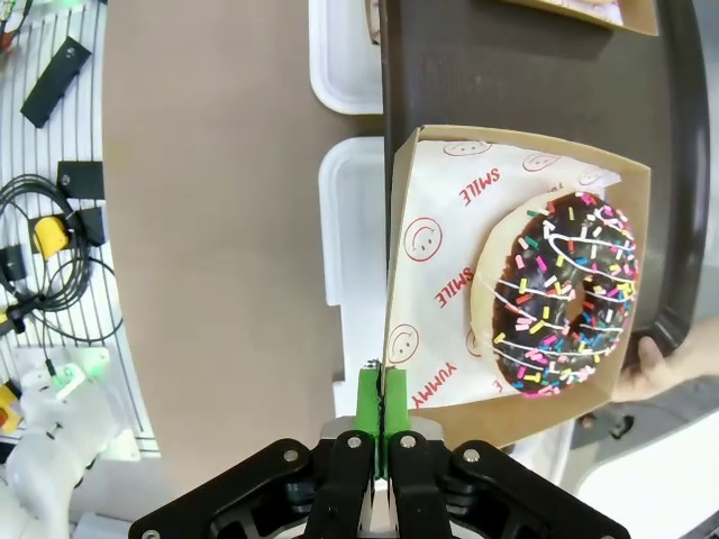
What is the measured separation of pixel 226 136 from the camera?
1.353 feet

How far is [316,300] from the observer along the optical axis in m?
0.472

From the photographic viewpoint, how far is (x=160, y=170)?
410 mm

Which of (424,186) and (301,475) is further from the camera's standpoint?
(424,186)

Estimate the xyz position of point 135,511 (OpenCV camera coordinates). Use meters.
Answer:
(-1.064, 1.100, 1.494)

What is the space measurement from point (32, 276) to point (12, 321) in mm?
87

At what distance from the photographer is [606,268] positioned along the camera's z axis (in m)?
0.152

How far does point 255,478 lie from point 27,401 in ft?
2.321

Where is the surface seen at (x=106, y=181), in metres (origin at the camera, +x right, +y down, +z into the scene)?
(-0.296, -0.113, 0.402)

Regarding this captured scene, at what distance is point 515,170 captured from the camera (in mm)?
168

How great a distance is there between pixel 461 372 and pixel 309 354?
32.3cm

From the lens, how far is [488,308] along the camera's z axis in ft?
0.535

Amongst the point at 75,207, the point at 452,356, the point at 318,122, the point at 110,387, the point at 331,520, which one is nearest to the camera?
the point at 331,520

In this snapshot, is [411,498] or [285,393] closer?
[411,498]

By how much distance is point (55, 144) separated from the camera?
499mm

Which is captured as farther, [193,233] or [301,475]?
[193,233]

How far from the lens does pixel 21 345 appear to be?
0.558 m

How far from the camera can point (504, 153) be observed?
165 mm

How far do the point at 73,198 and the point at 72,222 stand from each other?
0.040m

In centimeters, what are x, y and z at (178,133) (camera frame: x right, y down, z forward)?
(-20.3, -16.2, 40.3)

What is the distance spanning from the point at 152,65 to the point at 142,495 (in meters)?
1.810

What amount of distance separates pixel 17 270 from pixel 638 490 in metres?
1.373

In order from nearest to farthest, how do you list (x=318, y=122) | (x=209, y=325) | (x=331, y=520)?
(x=331, y=520) → (x=318, y=122) → (x=209, y=325)
